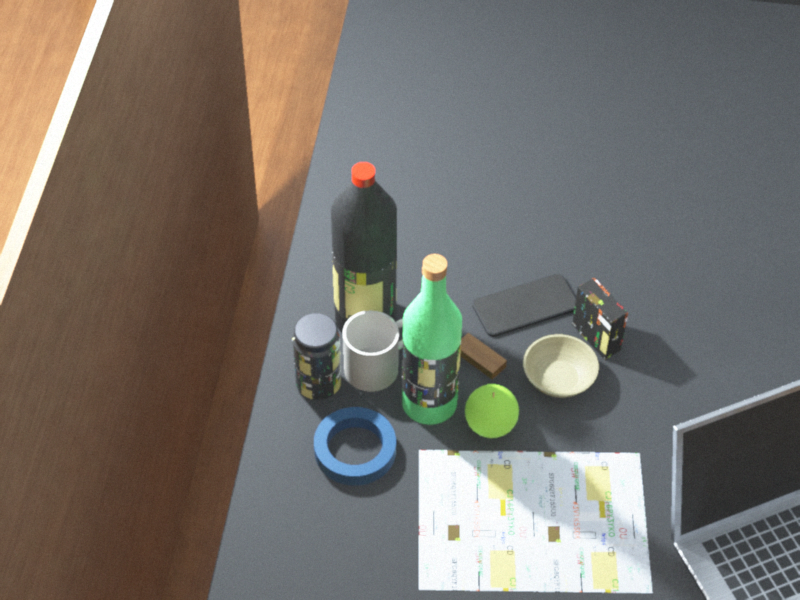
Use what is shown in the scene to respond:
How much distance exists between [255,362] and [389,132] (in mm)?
792

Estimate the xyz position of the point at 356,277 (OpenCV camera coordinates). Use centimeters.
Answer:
(-5.9, -3.0, 218.8)

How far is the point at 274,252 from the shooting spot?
3.366 metres

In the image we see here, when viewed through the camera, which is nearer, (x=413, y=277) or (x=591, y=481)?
(x=591, y=481)

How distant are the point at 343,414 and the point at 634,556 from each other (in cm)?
43.1

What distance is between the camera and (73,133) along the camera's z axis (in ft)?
6.607

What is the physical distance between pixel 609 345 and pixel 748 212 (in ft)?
1.197

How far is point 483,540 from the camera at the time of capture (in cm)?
210.5

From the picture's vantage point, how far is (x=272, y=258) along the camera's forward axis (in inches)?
132.14

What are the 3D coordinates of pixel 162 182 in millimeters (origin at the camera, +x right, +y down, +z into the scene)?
(-369, -183, 2514)

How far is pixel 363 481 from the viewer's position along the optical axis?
2.149 m

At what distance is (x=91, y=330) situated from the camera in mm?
2202

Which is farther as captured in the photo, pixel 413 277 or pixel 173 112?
pixel 173 112

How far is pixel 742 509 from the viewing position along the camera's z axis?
6.915 feet

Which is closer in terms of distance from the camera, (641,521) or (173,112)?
(641,521)

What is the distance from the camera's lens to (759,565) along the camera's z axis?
81.52 inches

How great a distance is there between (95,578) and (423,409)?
1.897 ft

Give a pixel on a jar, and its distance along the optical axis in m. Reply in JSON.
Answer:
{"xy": [317, 356], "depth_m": 2.155}

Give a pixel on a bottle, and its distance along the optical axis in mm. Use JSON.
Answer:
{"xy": [431, 348], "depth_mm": 2078}
